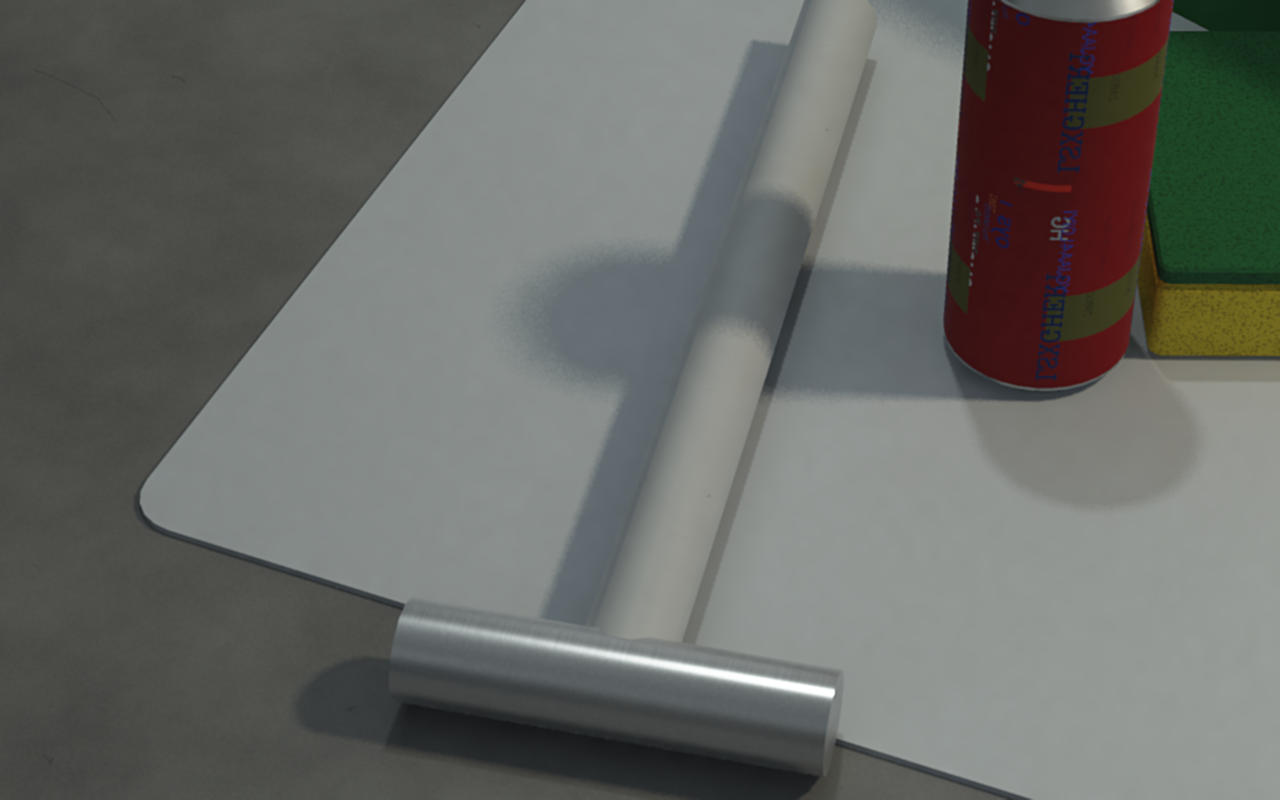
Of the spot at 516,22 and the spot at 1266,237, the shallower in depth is the spot at 1266,237.
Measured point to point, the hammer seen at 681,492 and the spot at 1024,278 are 11.5cm apart.
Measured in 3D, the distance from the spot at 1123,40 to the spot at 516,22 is 27.4cm.
